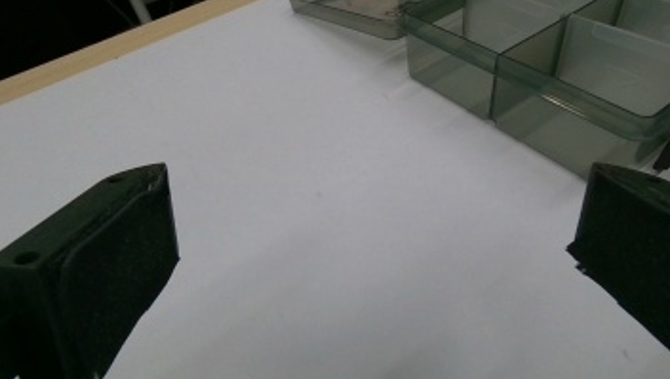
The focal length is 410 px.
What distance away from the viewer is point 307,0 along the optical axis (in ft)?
1.018

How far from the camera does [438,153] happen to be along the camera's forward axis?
0.201 metres

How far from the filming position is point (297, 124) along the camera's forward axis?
0.767 feet

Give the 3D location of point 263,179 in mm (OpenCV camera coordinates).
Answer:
(-36, -5, 209)

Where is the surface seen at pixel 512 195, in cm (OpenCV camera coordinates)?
(7.7, 0.2, 17.7)

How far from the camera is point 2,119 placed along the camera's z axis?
0.288 metres

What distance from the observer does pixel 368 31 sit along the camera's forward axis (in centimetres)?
26.7

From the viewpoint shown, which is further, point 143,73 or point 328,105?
point 143,73

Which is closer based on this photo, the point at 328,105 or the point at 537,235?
the point at 537,235

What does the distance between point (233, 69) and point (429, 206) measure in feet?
0.584

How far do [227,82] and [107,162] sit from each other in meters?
0.089

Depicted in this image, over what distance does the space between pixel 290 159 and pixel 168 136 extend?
0.271 ft

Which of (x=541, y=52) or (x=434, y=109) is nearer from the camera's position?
(x=541, y=52)

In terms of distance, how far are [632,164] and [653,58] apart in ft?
0.162

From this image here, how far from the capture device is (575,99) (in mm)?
155

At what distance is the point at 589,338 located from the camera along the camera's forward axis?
0.441 feet

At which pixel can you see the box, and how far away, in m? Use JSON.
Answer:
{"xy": [600, 63], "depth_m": 0.188}

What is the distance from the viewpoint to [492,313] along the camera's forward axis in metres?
0.145
